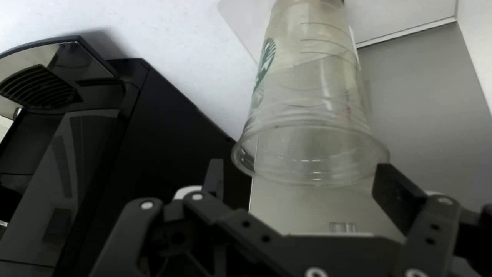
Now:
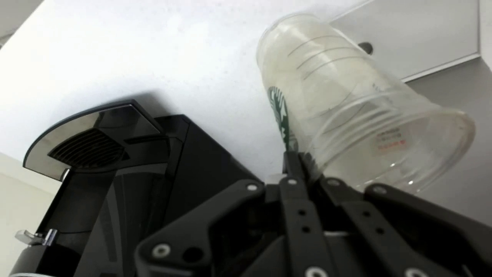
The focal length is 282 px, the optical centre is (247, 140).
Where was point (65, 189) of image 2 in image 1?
[16, 129]
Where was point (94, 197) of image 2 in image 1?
[47, 140]
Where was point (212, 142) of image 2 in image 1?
[176, 91]
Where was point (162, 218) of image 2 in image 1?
[110, 167]
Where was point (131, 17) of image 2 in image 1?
out of view
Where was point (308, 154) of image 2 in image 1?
moved
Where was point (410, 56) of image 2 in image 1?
[384, 13]
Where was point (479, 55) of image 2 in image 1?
[456, 19]
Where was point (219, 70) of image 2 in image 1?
[178, 10]
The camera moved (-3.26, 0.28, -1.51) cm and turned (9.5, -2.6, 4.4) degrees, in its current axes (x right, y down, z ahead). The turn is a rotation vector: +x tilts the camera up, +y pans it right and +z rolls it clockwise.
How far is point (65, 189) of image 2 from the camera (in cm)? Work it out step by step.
Match in image 1: (16, 129)
Lens distortion: small
Corrected for the turn = (16, 129) rotated by (-9.5, 2.6, -4.4) degrees = (36, 192)
Disparity in x = 36 - 65 = -29 px
Pixels from centre = 36 - 247 = -211 px
Depth = (focal length * move right - pixels from centre * move ahead) / disparity = (282 * (-3.26) - (-211) * (-1.51)) / (-29) = (-919.32 - 318.61) / (-29) = -1237.93 / (-29) = 42.7 cm
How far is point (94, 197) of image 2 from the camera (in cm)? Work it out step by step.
Match in image 1: (47, 140)
Lens distortion: small
Corrected for the turn = (47, 140) rotated by (-9.5, 2.6, -4.4) degrees = (65, 201)
Disparity in x = 65 - 94 = -29 px
Pixels from centre = 65 - 247 = -182 px
Depth = (focal length * move right - pixels from centre * move ahead) / disparity = (282 * (-3.26) - (-182) * (-1.51)) / (-29) = (-919.32 - 274.82) / (-29) = -1194.14 / (-29) = 41.2 cm
